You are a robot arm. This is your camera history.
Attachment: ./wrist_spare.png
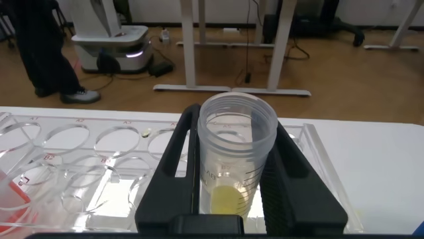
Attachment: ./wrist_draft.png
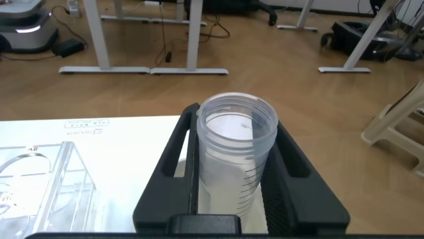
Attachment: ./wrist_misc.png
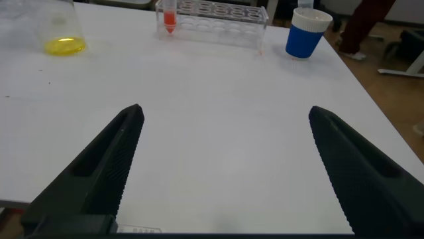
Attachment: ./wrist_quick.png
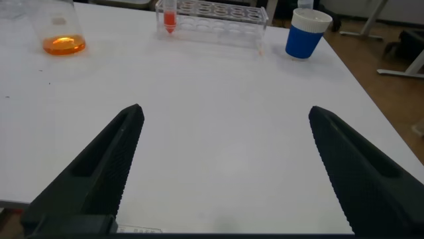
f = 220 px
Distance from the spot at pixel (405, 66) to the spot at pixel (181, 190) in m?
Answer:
~2.93 m
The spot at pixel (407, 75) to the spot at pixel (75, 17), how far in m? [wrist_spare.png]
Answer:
~2.80 m
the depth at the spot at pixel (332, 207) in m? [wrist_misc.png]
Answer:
~0.24 m
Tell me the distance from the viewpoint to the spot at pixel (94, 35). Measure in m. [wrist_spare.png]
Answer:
~1.74 m
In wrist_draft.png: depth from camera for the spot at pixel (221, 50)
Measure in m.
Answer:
~1.98 m
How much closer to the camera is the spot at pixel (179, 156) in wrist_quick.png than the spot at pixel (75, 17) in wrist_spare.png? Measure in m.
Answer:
1.38 m
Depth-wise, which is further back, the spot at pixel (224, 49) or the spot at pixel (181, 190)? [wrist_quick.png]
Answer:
the spot at pixel (224, 49)
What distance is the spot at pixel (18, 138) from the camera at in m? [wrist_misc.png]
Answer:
~0.27 m
